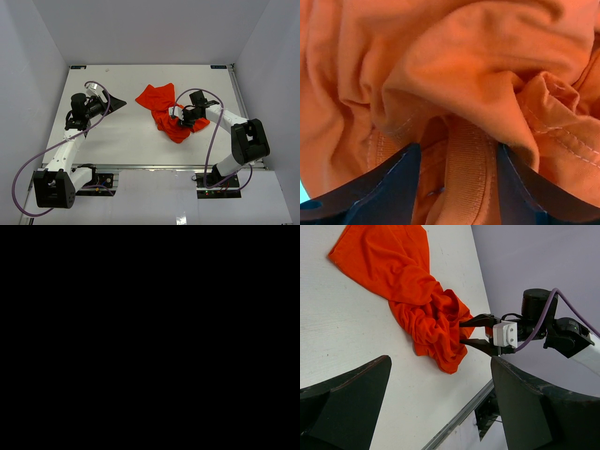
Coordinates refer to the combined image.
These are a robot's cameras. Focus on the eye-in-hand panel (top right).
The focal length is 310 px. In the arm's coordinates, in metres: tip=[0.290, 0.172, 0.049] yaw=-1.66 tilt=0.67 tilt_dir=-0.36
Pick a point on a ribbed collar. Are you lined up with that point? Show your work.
Ribbed collar: pixel (468, 160)
Going straight down, the gripper lands at: (457, 151)
Offset right in the picture: about 0.004 m
Offset up in the picture: about -0.002 m
Picture right, in the arm's axes = (cos(yaw), sin(yaw)) = (cos(-1.66), sin(-1.66)) = (-0.089, -0.996)
Picture up, in the arm's axes = (-sin(yaw), cos(yaw)) = (0.996, -0.089)
Move = offset right * picture right + offset up * picture up = 0.004 * (-0.089, -0.996) + (-0.002) * (0.996, -0.089) = (-0.002, -0.004) m
New position = tip + move = (0.290, 0.172) + (-0.002, -0.004) = (0.288, 0.168) m
Length of the move = sqrt((-0.002)^2 + (-0.004)^2) = 0.004 m
Lined up (within 0.02 m)? 0.004 < 0.02, so yes
